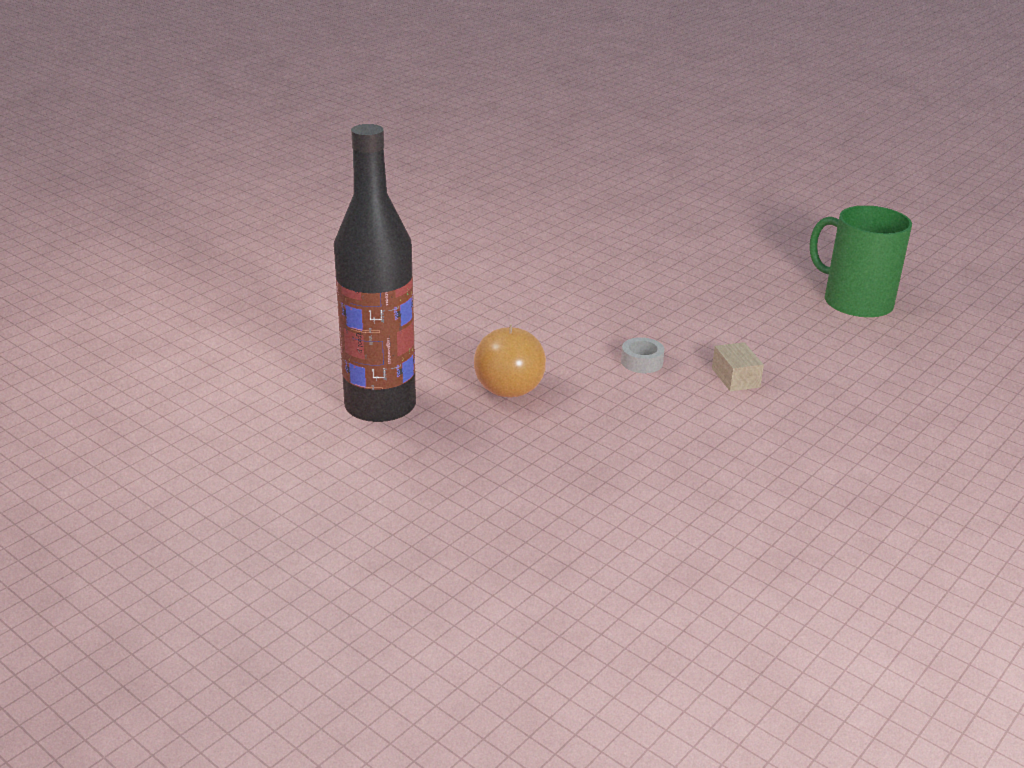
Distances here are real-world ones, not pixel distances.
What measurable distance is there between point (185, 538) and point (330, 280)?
1.685 ft

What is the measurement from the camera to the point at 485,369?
1.22 meters

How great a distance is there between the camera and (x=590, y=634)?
0.95m

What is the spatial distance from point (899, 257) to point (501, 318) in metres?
0.48

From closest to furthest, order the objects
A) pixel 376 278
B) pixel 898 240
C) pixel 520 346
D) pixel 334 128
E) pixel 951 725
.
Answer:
pixel 951 725 < pixel 376 278 < pixel 520 346 < pixel 898 240 < pixel 334 128

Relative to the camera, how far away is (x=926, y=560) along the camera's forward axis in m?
1.04

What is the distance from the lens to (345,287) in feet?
3.73

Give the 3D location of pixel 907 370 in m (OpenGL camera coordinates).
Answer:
(0.447, 0.015, -1.318)

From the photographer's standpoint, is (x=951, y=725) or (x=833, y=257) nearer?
(x=951, y=725)

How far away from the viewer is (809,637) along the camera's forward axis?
3.131 ft

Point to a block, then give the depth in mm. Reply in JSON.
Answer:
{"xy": [737, 366], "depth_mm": 1260}

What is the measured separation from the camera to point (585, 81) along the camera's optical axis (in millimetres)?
2188

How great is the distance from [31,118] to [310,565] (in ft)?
4.21

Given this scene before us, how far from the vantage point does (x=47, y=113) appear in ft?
6.49

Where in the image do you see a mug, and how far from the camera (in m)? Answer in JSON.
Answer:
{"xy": [864, 259], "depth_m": 1.385}

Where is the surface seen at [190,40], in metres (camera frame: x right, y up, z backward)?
(-0.651, 0.696, -2.363)

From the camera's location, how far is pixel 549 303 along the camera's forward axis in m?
1.44

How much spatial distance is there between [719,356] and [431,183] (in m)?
0.64

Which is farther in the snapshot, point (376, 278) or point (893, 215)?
point (893, 215)
